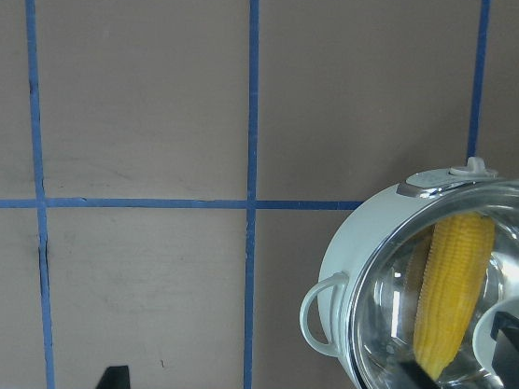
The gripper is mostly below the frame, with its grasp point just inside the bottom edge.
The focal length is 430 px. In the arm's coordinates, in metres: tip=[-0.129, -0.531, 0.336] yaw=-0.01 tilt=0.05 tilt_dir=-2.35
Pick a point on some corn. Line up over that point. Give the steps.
Corn: at (463, 236)
Spot straight below the gripper: (245, 228)
Error right in the picture ≈ 0.198 m
Error up in the picture ≈ 0.007 m
Picture right, in the arm's axes = (cos(yaw), sin(yaw)) = (cos(-0.01), sin(-0.01)) = (1.000, -0.010)
Picture up, in the arm's axes = (-sin(yaw), cos(yaw)) = (0.010, 1.000)
Move = error right × picture right + error up × picture up = 0.198 × (1.000, -0.010) + 0.007 × (0.010, 1.000) = (0.198, 0.005) m
New position = tip + move = (-0.129, -0.531) + (0.198, 0.005) = (0.069, -0.526) m
Distance to move = √(0.198² + 0.005²) = 0.198 m
Lined up before moving (within 0.02 m)? 0.198 ≥ 0.02, so no
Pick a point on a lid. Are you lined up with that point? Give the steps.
Lid: at (420, 303)
Spot straight below the gripper: (245, 228)
Error right in the picture ≈ 0.175 m
Error up in the picture ≈ -0.066 m
Picture right, in the arm's axes = (cos(yaw), sin(yaw)) = (cos(-0.01), sin(-0.01)) = (1.000, -0.010)
Picture up, in the arm's axes = (-sin(yaw), cos(yaw)) = (0.010, 1.000)
Move = error right × picture right + error up × picture up = 0.175 × (1.000, -0.010) + (-0.066) × (0.010, 1.000) = (0.174, -0.068) m
New position = tip + move = (-0.129, -0.531) + (0.174, -0.068) = (0.045, -0.599) m
Distance to move = √(0.174² + (-0.068)²) = 0.187 m
Lined up (within 0.02 m)? 0.187 ≥ 0.02, so no
